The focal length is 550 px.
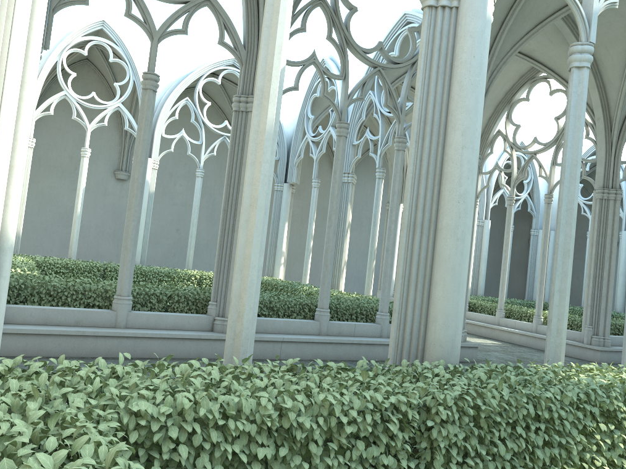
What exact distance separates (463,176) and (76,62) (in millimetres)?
18331

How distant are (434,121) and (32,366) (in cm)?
338

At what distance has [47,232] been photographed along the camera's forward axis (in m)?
18.8

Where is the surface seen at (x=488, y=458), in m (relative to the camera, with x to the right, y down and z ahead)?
(1.10, 1.40, 3.43)

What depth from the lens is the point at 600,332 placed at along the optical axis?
1280 cm

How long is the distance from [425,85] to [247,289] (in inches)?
88.9

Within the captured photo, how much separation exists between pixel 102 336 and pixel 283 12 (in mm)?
5277

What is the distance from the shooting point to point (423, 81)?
179 inches

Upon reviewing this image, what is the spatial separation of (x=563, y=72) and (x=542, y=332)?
659cm

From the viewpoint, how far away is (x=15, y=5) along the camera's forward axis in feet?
9.90

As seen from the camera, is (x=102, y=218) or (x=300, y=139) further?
(x=102, y=218)

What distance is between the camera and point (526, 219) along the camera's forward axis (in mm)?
30057

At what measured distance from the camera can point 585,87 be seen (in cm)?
546

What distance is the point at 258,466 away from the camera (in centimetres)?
268

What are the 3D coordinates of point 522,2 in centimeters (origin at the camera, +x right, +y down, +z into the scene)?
(390, -433, 1019)

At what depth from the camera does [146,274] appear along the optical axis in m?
15.2

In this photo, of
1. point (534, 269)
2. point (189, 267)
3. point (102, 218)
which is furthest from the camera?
point (534, 269)

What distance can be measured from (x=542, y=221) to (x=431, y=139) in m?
22.2

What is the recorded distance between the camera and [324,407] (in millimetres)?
2886

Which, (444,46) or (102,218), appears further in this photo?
(102,218)

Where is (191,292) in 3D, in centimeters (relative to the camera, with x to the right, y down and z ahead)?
(-202, 95, 905)

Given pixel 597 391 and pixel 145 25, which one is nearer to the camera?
pixel 597 391

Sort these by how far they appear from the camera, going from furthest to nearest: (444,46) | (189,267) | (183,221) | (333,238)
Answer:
1. (183,221)
2. (189,267)
3. (333,238)
4. (444,46)
